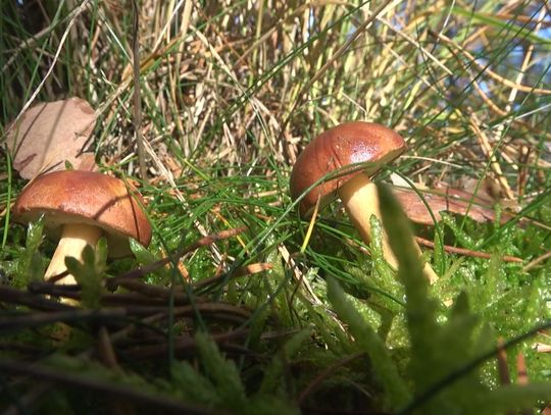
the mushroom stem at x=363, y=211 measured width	12mm
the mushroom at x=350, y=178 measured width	47mm
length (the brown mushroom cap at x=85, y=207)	46mm
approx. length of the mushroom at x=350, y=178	70mm
